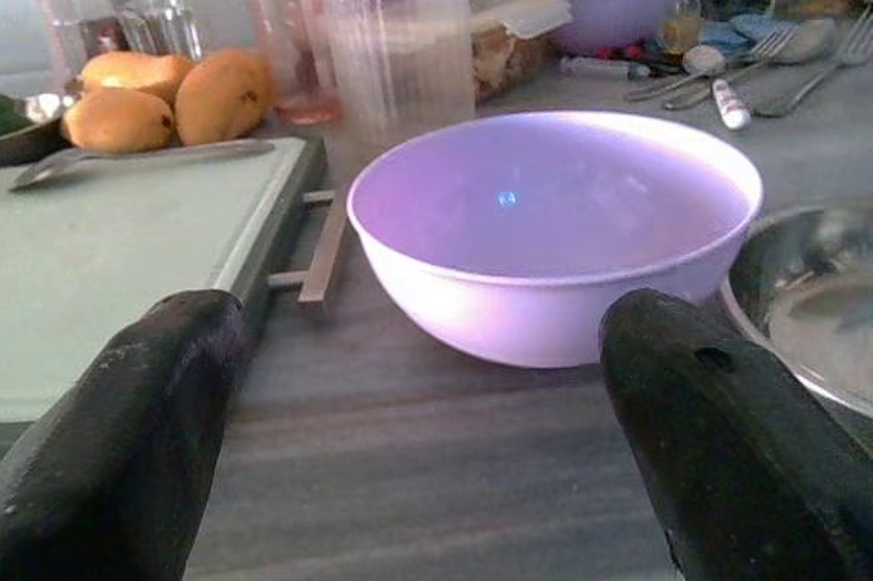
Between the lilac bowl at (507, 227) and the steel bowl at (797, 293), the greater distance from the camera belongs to the lilac bowl.
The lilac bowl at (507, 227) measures 0.112 metres across.
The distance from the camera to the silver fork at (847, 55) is 0.459 metres.
